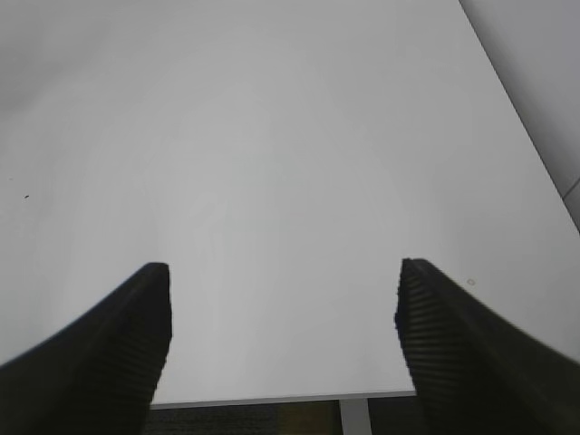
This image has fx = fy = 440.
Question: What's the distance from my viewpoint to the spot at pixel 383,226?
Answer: roughly 42.2 centimetres

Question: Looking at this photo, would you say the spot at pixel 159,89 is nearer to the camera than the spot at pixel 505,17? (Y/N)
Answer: Y

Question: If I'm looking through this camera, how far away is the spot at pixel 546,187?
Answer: roughly 46.8 centimetres

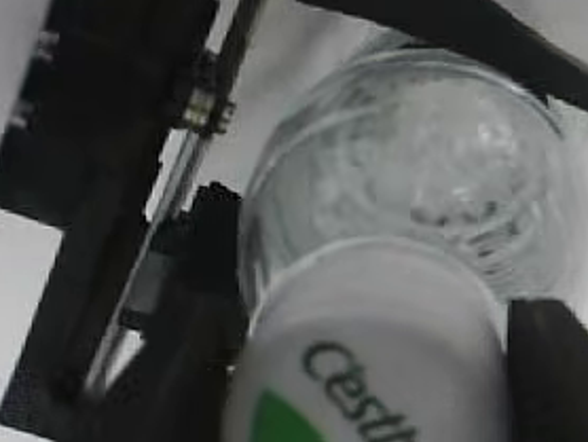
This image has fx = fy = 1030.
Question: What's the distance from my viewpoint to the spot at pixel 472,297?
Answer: roughly 11.4 centimetres

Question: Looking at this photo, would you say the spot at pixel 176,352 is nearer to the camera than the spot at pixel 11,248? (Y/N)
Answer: Y

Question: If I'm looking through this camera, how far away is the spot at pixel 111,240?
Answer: roughly 19.9 centimetres

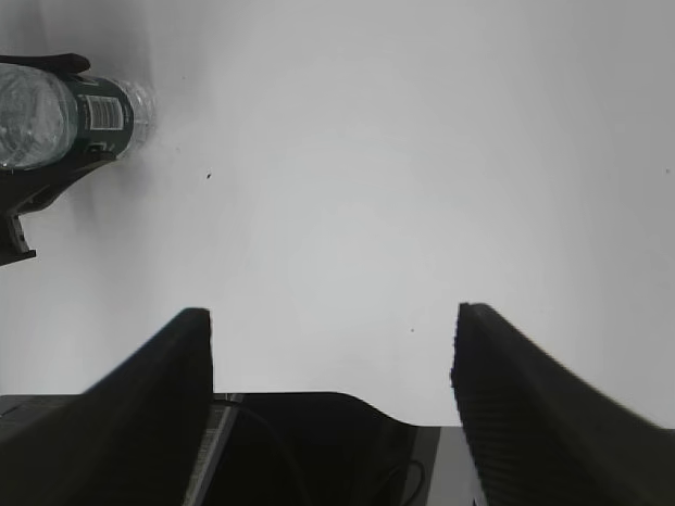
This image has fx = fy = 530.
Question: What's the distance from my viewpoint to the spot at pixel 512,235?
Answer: roughly 34.2 centimetres

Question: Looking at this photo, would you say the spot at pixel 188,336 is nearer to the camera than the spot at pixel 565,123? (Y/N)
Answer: Y

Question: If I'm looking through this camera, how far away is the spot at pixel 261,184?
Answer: roughly 38.4 centimetres

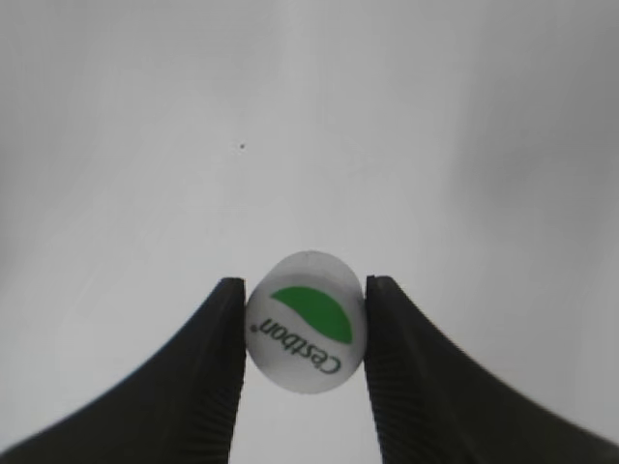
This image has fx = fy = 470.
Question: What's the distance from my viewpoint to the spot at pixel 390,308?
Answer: roughly 9.8 centimetres

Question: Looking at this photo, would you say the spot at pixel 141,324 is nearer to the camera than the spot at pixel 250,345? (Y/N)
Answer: N

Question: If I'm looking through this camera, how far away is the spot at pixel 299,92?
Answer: roughly 19.4 centimetres

